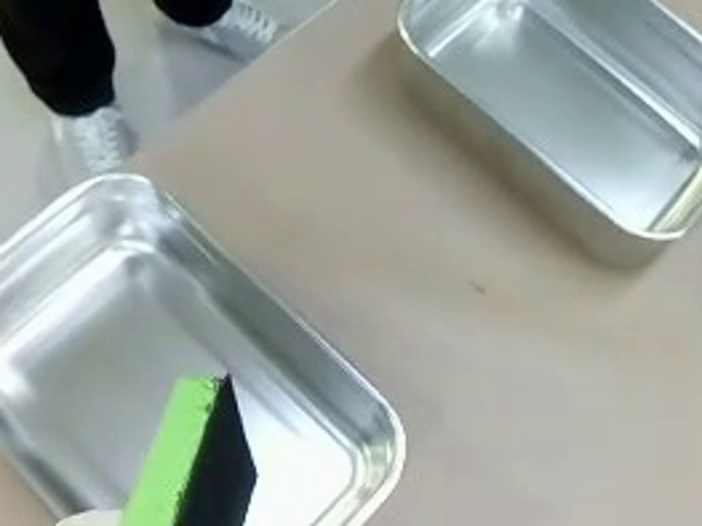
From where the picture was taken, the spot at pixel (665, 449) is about 45.6 cm away.
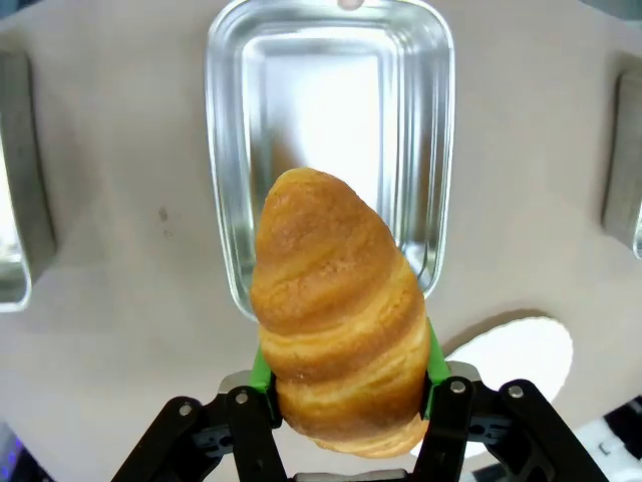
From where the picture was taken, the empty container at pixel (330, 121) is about 22.7 cm away.
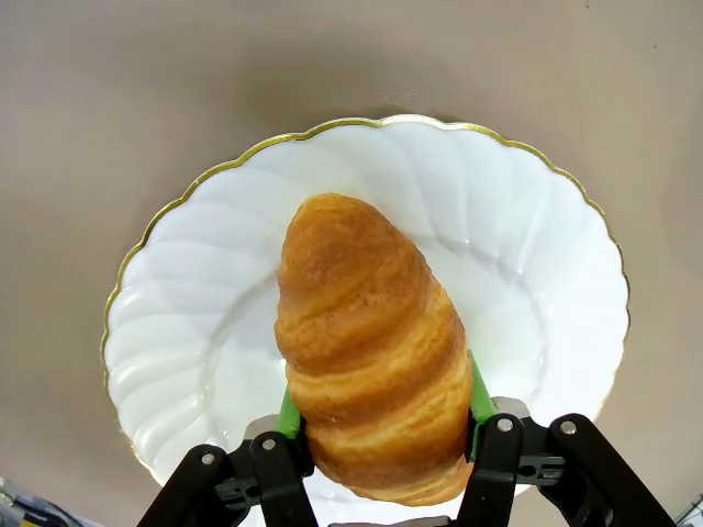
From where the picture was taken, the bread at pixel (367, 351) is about 10.5 cm away.
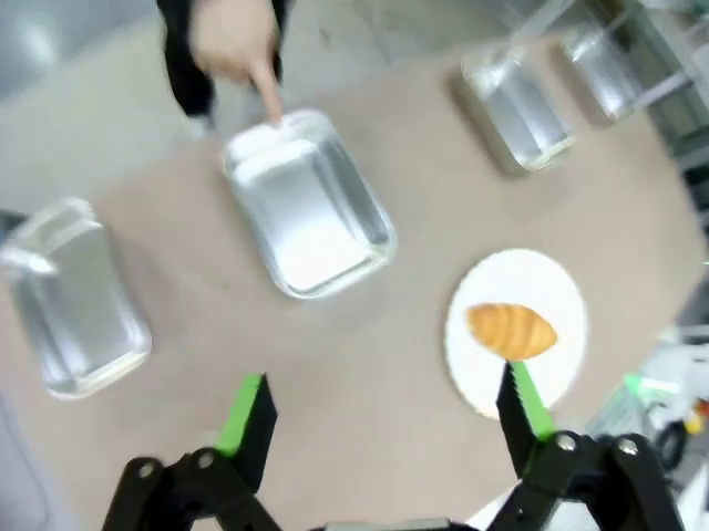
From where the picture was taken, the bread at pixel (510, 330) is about 45.2 cm away.
